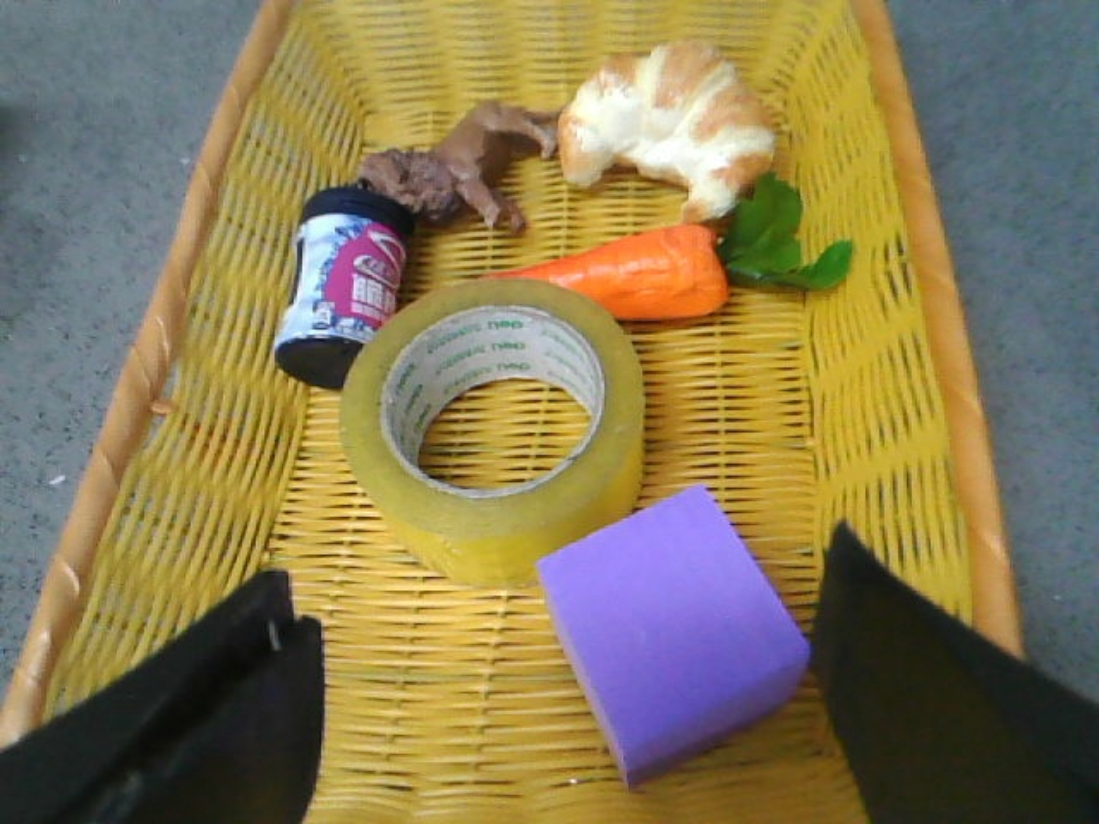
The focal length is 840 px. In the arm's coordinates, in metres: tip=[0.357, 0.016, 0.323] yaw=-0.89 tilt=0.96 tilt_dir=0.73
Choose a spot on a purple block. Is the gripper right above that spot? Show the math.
Purple block: pixel (680, 639)
Going straight down, the gripper lands at: (611, 813)
Gap right in the image ≈ 0.023 m
Gap up in the image ≈ 0.036 m
Image right, in the arm's axes = (cos(yaw), sin(yaw)) = (cos(-0.89), sin(-0.89)) = (0.629, -0.777)
Image up, in the arm's axes = (-sin(yaw), cos(yaw)) = (0.777, 0.629)
Move = gap right × image right + gap up × image up = 0.023 × (0.629, -0.777) + 0.036 × (0.777, 0.629) = (0.042, 0.005) m
Goal = tip + move = (0.357, 0.016) + (0.042, 0.005) = (0.399, 0.021) m
Distance to move = √(0.042² + 0.005²) = 0.042 m
Lined up (within 0.02 m)? 0.042 ≥ 0.02, so no
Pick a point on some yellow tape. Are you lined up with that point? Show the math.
Yellow tape: pixel (467, 335)
Going straight down, the gripper lands at: (611, 813)
Gap right in the image ≈ -0.045 m
Gap up in the image ≈ 0.167 m
Image right, in the arm's axes = (cos(yaw), sin(yaw)) = (cos(-0.89), sin(-0.89)) = (0.629, -0.777)
Image up, in the arm's axes = (-sin(yaw), cos(yaw)) = (0.777, 0.629)
Move = gap right × image right + gap up × image up = -0.045 × (0.629, -0.777) + 0.167 × (0.777, 0.629) = (0.101, 0.140) m
Goal = tip + move = (0.357, 0.016) + (0.101, 0.140) = (0.458, 0.156) m
Distance to move = √(0.101² + 0.140²) = 0.173 m
Lined up (within 0.02 m)? 0.173 ≥ 0.02, so no
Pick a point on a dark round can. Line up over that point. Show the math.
Dark round can: pixel (352, 236)
Going straight down, the gripper lands at: (611, 813)
Gap right in the image ≈ -0.092 m
Gap up in the image ≈ 0.211 m
Image right, in the arm's axes = (cos(yaw), sin(yaw)) = (cos(-0.89), sin(-0.89)) = (0.629, -0.777)
Image up, in the arm's axes = (-sin(yaw), cos(yaw)) = (0.777, 0.629)
Move = gap right × image right + gap up × image up = -0.092 × (0.629, -0.777) + 0.211 × (0.777, 0.629) = (0.106, 0.204) m
Goal = tip + move = (0.357, 0.016) + (0.106, 0.204) = (0.463, 0.220) m
Distance to move = √(0.106² + 0.204²) = 0.230 m
Lined up before the move (within 0.02 m)? 0.230 ≥ 0.02, so no
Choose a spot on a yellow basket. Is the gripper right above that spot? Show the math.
Yellow basket: pixel (821, 411)
Going straight down, the gripper lands at: (611, 813)
Gap right in the image ≈ 0.091 m
Gap up in the image ≈ 0.143 m
Image right, in the arm's axes = (cos(yaw), sin(yaw)) = (cos(-0.89), sin(-0.89)) = (0.629, -0.777)
Image up, in the arm's axes = (-sin(yaw), cos(yaw)) = (0.777, 0.629)
Move = gap right × image right + gap up × image up = 0.091 × (0.629, -0.777) + 0.143 × (0.777, 0.629) = (0.168, 0.019) m
Goal = tip + move = (0.357, 0.016) + (0.168, 0.019) = (0.525, 0.035) m
Distance to move = √(0.168² + 0.019²) = 0.169 m
Lined up (within 0.02 m)? 0.169 ≥ 0.02, so no
